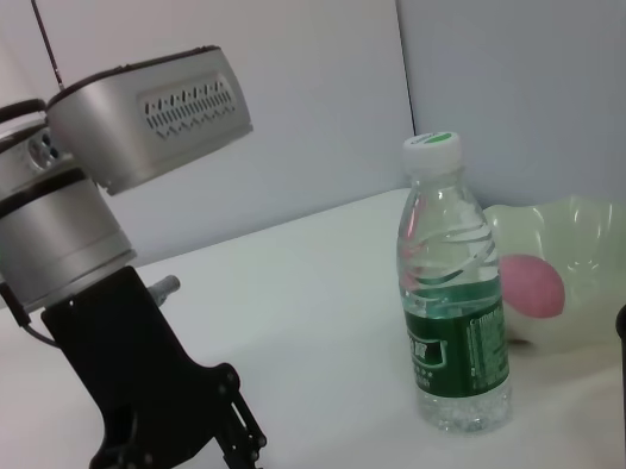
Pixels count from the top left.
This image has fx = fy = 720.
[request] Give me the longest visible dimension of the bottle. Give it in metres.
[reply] 0.179 m
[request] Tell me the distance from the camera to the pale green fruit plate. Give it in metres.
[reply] 0.613 m
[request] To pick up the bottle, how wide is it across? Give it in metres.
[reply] 0.057 m
